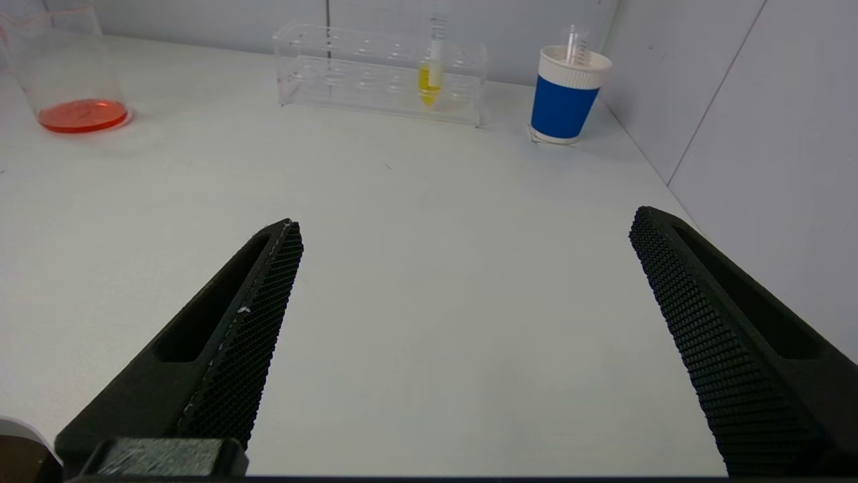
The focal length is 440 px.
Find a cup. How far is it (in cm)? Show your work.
Position in the image: (570, 82)
Opposite edges: (563, 144), (575, 64)
Size in pixels = √((575 - 563)² + (144 - 64)²) = 81 px
Actual size ≈ 9.0 cm
Distance = focal length × actual size / size in pixels = 440 × 9.0 / 81 = 48.9 cm
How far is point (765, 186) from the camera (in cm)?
33.0
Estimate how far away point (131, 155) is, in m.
0.386
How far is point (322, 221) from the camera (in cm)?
34.6
